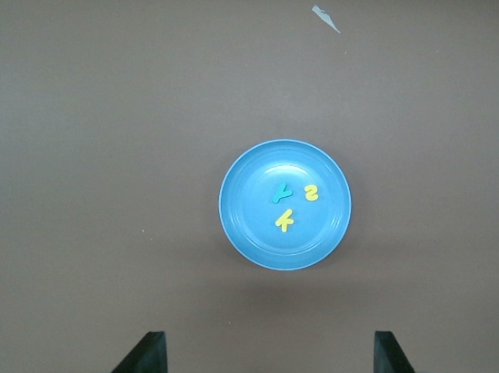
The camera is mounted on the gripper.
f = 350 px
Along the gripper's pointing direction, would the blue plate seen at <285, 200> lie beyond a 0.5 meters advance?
no
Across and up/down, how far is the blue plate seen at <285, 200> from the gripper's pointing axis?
left by 0.002 meters / up by 0.039 meters
